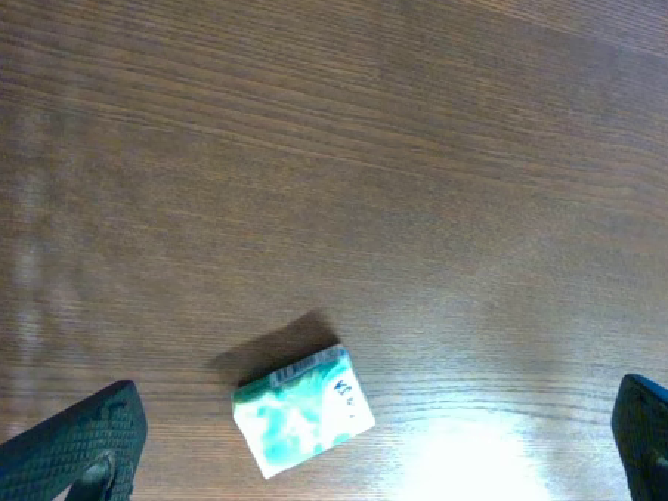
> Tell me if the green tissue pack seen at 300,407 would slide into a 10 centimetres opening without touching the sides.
yep
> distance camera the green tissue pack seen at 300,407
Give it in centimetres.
In this image, the depth of the green tissue pack seen at 300,407 is roughly 28.2 centimetres.
